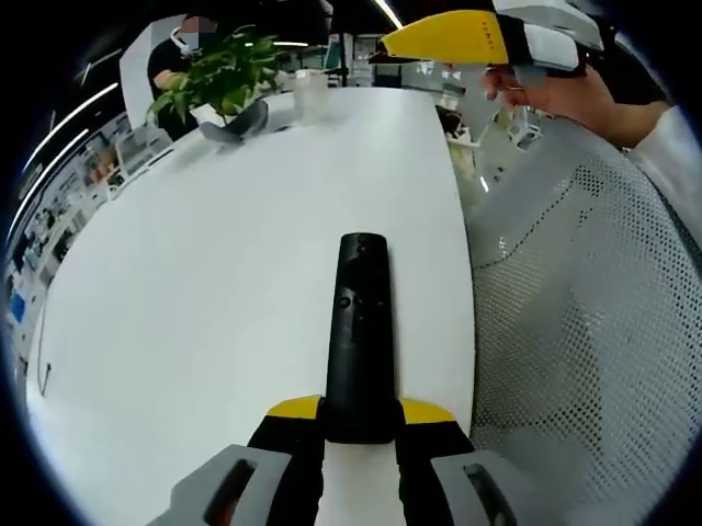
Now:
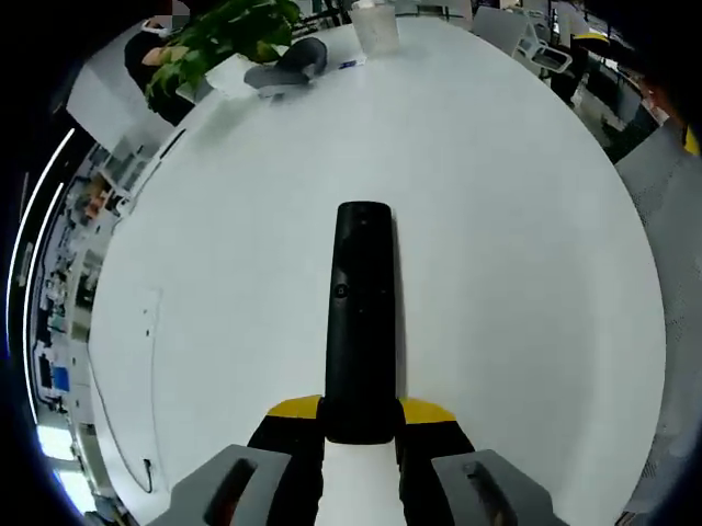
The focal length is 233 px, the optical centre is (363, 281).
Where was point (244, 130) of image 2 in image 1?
[186, 171]
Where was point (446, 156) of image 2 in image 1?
[242, 209]
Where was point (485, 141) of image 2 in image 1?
[281, 198]
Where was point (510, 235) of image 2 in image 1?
[229, 264]
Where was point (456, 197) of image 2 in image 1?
[220, 237]
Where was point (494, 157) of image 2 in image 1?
[274, 209]
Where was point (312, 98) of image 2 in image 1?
[229, 156]
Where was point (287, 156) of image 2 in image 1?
[182, 198]
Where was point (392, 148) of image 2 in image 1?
[221, 202]
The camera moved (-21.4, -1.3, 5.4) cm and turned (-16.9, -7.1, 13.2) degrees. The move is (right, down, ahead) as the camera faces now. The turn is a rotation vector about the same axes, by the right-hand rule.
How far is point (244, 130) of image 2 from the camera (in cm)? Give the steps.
In image 1: (186, 171)
Lens distortion: too large to triangulate
Estimated depth ≈ 27.6 cm
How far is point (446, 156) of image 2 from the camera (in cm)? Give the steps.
In image 1: (242, 209)
Lens distortion: too large to triangulate
Estimated depth ≈ 17.3 cm
